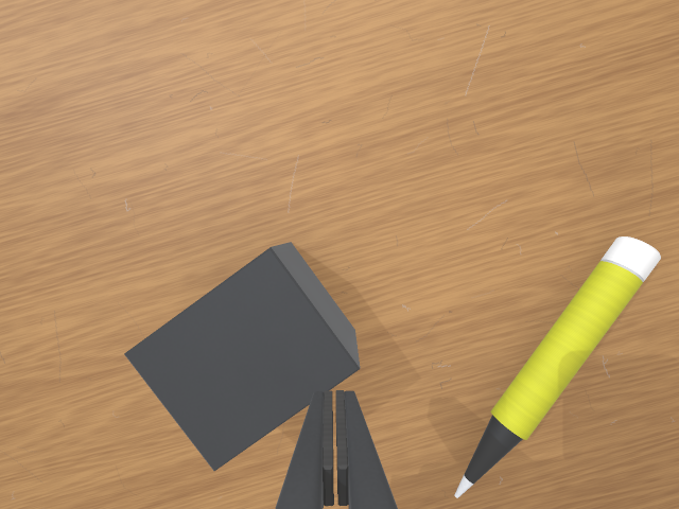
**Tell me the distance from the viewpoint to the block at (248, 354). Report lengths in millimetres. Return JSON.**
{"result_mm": 126}

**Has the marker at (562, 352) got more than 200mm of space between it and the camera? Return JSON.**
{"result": false}

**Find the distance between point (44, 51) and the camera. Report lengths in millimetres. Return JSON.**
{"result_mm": 170}

